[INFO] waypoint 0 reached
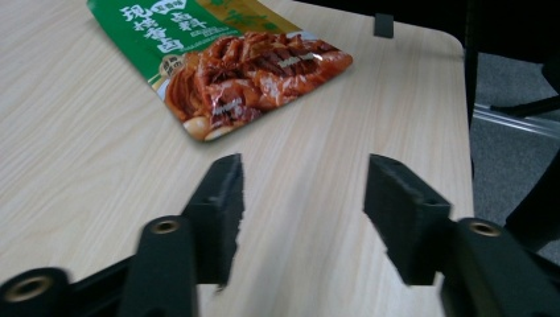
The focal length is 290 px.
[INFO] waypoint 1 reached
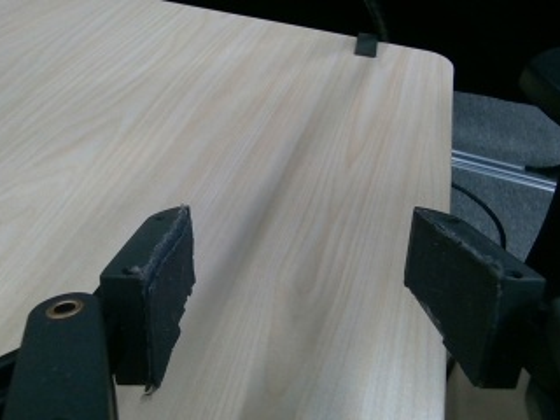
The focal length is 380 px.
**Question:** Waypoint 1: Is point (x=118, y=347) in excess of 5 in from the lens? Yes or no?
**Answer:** no

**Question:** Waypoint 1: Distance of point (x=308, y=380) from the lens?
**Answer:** Roughly 6.5 in from the viewpoint.

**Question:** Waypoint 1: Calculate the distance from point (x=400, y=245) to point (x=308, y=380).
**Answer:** Just about 3.7 in.

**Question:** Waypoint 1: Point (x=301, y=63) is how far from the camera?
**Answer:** 13.6 in.

